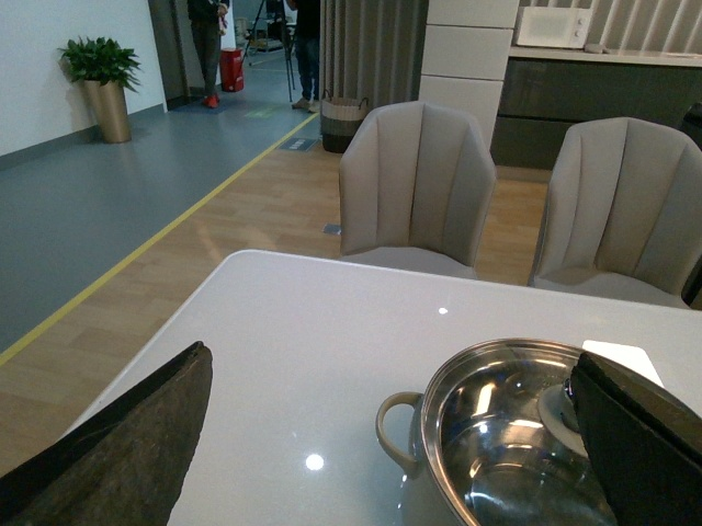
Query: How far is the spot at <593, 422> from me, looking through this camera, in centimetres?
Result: 9.1 centimetres
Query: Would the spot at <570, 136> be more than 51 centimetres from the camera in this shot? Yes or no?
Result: Yes
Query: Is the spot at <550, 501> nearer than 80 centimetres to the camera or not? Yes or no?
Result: Yes
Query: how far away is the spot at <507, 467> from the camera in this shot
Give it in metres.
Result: 0.417 metres
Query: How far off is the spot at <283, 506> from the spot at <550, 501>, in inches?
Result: 9.9 inches
